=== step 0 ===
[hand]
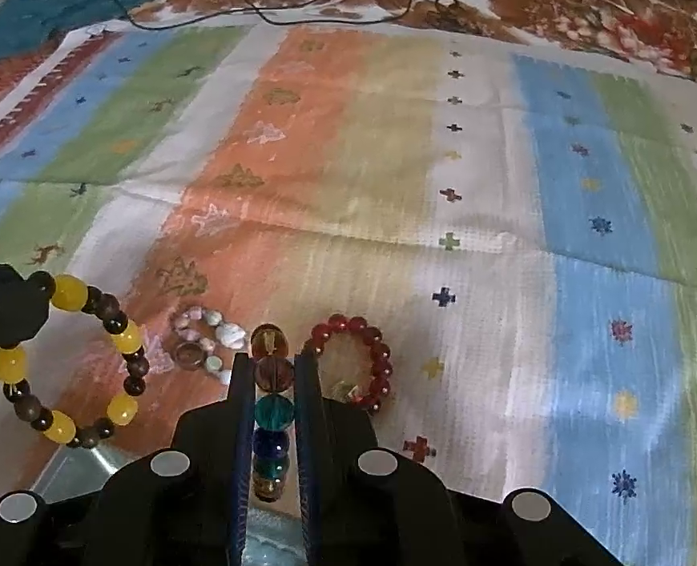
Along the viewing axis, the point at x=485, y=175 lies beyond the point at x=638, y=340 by 11.3 centimeters.
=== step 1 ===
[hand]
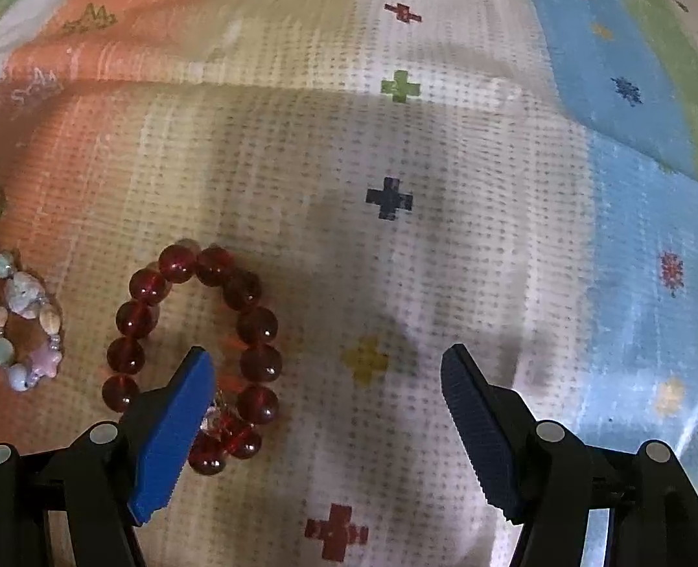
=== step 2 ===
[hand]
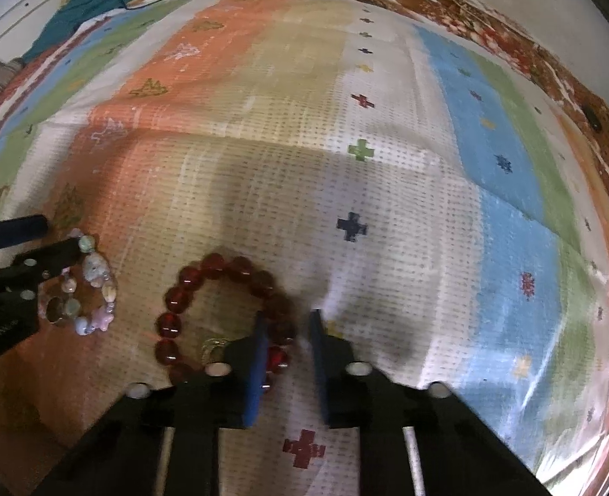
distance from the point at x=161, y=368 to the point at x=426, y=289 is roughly 13.8 centimeters
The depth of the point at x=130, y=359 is 10.1 centimeters.
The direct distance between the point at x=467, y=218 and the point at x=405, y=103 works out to 11.2 centimeters.
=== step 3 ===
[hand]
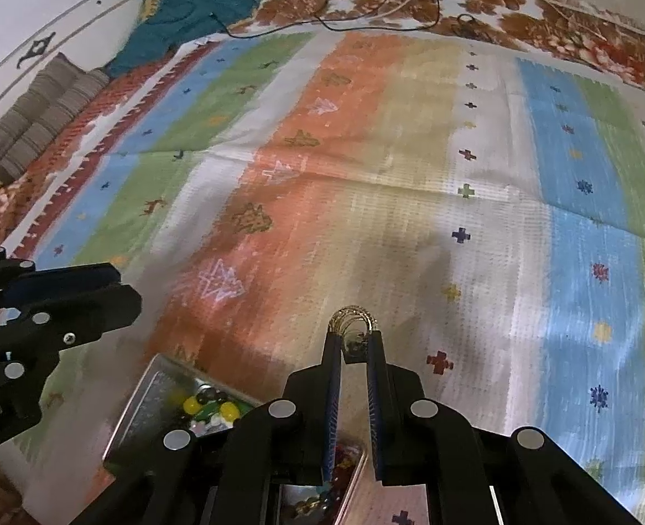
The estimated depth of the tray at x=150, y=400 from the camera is 18.7 centimeters.
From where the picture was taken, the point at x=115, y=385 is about 23.7 centimeters away.
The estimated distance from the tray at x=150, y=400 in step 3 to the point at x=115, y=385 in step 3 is 8.3 centimeters.
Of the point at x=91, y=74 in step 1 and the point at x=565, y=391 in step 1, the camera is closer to the point at x=565, y=391 in step 1.
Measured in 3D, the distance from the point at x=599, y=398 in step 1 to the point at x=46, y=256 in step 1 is 22.1 centimeters.
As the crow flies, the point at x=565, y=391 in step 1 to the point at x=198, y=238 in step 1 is 14.1 centimeters.
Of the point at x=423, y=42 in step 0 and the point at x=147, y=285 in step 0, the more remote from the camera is the point at x=423, y=42 in step 0.
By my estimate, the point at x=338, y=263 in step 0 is 36.4 centimeters from the camera.
